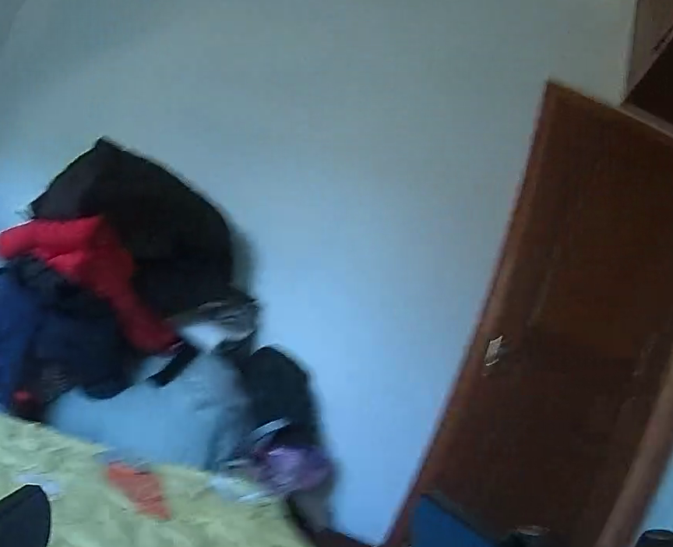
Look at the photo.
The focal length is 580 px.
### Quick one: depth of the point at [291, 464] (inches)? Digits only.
73.5

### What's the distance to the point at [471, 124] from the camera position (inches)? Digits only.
89.9

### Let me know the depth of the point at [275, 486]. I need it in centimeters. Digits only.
183.4

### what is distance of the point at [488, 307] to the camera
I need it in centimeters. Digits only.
218.3

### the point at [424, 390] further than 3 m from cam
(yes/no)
No.

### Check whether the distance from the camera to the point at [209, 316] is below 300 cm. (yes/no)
Yes.

